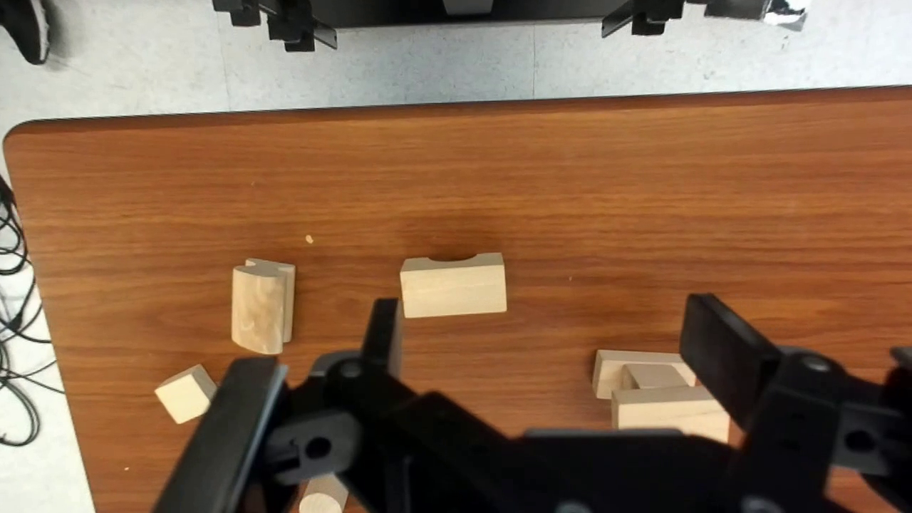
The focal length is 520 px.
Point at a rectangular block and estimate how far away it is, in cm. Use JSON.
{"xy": [447, 287], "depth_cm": 30.2}
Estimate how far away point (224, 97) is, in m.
1.071
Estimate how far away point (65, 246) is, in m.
0.346
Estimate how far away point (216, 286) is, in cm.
34.8
